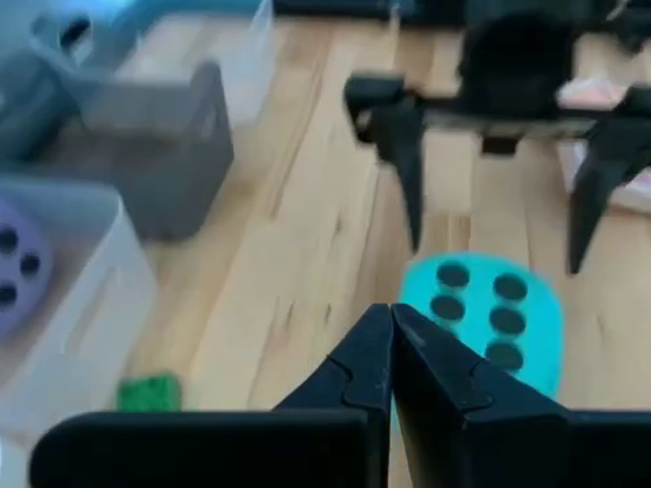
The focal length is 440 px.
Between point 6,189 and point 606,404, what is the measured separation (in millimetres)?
401

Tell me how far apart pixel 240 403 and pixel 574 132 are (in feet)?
0.82

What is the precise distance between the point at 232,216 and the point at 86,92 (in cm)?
19.6

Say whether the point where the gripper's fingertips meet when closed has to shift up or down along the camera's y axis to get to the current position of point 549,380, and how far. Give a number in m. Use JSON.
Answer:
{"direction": "down", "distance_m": 0.041}

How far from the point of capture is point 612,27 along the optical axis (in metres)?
0.47

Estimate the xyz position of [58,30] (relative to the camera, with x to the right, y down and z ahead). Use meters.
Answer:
(-0.251, -0.202, 0.430)

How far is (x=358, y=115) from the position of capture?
10.13 inches

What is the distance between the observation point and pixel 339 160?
0.40 metres

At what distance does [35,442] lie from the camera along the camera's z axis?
23.7 cm

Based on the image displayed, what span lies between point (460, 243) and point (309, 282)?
0.12 meters

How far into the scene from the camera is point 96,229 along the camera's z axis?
318 millimetres

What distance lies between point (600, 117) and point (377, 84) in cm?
12.0

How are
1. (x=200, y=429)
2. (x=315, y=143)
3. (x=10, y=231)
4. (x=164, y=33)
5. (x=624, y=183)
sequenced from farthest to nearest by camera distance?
(x=164, y=33) → (x=315, y=143) → (x=10, y=231) → (x=624, y=183) → (x=200, y=429)

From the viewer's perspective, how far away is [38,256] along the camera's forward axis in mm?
318

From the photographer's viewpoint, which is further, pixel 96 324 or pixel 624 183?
pixel 96 324

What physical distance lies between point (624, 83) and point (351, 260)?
1.147 ft

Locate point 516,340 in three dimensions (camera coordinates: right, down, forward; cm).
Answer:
(8.6, 4.4, 19.3)

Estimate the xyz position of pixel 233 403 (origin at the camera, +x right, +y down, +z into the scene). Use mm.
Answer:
(-56, 99, 275)

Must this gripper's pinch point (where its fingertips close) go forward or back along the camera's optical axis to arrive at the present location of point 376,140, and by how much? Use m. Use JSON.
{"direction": "forward", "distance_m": 0.150}

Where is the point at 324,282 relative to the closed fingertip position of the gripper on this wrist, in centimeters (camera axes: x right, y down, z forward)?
(-1.7, 0.8, 21.2)

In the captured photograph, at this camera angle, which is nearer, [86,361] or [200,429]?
[200,429]

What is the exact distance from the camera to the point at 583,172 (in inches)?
8.46

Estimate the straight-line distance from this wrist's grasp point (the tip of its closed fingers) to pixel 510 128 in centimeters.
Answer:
17.7

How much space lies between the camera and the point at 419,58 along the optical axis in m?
0.48

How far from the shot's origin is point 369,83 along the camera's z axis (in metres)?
0.24

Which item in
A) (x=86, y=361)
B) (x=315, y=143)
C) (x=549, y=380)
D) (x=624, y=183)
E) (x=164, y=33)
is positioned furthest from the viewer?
(x=164, y=33)

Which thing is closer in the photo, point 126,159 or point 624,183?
point 624,183
